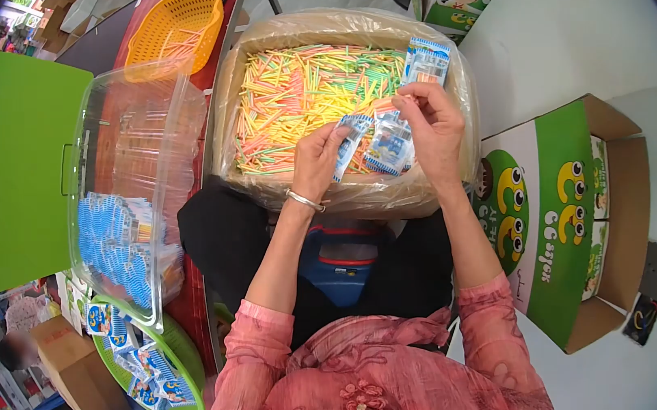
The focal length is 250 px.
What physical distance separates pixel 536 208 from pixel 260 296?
412mm

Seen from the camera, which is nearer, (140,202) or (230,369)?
(230,369)

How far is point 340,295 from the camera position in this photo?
536mm

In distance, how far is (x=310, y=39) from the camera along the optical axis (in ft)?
1.256

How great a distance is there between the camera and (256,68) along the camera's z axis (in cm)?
41.3

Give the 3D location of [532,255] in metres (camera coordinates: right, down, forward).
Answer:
(0.299, 0.071, 0.272)

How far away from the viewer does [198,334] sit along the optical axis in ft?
1.484

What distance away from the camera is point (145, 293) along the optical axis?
33.6 cm

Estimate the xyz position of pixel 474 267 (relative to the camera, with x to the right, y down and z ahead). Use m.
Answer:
(0.199, 0.083, 0.293)

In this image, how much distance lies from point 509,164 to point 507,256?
15.9 cm

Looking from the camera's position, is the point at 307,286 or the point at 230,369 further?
the point at 307,286

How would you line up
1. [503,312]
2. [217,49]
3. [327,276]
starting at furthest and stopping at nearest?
[327,276] > [217,49] > [503,312]

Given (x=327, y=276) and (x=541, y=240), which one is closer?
(x=541, y=240)

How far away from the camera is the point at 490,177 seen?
1.371 feet

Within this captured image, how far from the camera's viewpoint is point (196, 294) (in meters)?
0.445

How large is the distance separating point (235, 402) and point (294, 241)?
8.78 inches

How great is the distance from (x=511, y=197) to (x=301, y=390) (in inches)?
16.49

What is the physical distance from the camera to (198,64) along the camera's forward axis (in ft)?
1.179

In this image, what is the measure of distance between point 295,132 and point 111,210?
1.334 feet

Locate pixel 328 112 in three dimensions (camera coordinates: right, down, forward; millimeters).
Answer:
(0, -172, 449)

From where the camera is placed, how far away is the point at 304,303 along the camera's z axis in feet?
1.430

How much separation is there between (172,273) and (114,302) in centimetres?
16.5

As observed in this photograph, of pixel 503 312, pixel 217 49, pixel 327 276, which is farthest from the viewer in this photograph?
pixel 327 276
